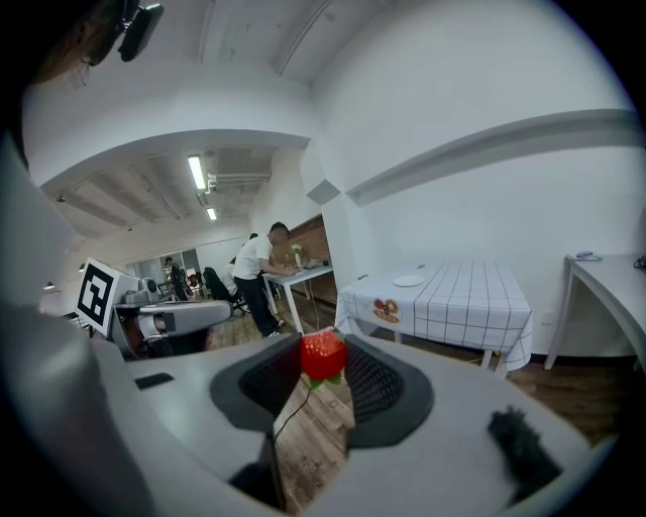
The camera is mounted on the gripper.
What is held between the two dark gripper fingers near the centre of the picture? It is a red toy-like strawberry with green leaves.
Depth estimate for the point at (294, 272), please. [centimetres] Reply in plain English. About 178 cm from the camera.
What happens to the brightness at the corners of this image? The corners darken to black, as is typical of a fisheye lens.
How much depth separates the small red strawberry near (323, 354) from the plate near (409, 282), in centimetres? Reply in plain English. The plate near (409, 282) is 60 cm farther back.
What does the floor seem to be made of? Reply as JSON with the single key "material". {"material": "wood"}
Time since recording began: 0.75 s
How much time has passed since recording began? 0.75 s
